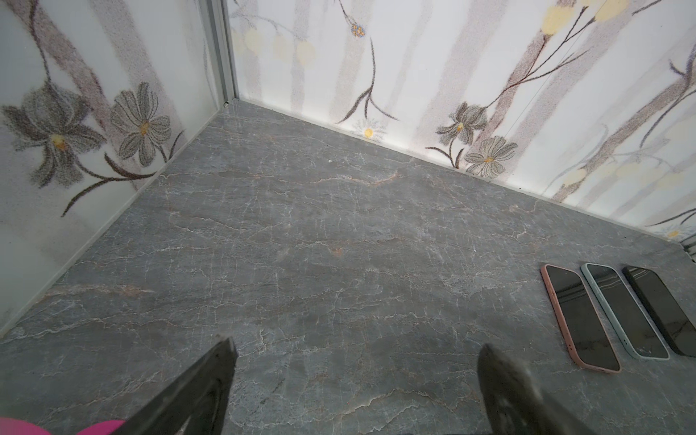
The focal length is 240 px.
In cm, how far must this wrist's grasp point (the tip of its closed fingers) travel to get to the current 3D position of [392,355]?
23.1

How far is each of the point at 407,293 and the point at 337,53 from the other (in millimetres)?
421

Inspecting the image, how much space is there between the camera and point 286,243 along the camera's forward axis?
34.5cm

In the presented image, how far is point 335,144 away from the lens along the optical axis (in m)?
0.499

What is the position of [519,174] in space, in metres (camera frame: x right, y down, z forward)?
(0.391, -0.091, 0.583)

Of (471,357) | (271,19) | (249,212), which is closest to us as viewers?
(471,357)

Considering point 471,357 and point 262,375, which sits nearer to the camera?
point 262,375

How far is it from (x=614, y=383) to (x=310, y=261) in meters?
0.460

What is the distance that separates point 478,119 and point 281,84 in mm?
421

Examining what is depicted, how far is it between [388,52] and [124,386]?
0.557 metres

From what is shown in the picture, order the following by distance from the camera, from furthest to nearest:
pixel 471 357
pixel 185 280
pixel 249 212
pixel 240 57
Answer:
pixel 240 57 > pixel 249 212 > pixel 471 357 > pixel 185 280

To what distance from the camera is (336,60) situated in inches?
18.48

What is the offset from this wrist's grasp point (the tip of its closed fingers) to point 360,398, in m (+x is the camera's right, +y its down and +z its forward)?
(0.005, 0.134, 0.168)

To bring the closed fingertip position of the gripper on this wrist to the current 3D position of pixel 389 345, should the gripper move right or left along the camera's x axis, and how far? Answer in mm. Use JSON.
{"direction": "right", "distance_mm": 42}

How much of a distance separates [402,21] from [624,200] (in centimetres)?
66.6

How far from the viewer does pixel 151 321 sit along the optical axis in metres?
0.257

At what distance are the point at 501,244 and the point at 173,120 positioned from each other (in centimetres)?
61.7

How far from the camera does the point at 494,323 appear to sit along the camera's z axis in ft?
1.155

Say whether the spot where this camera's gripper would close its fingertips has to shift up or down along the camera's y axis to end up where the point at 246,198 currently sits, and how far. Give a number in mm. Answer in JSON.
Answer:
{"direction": "up", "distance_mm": 74}

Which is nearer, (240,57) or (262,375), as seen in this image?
(262,375)

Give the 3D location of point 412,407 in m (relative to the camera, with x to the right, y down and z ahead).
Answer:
(0.062, 0.199, 0.268)

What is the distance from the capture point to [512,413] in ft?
0.243

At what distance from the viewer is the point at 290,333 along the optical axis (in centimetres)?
28.2

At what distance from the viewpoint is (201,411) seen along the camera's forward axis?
79mm

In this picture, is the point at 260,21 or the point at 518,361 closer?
the point at 518,361

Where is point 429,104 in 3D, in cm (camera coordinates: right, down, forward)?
(15.1, -21.3, 50.4)

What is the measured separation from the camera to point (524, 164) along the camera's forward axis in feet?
1.854
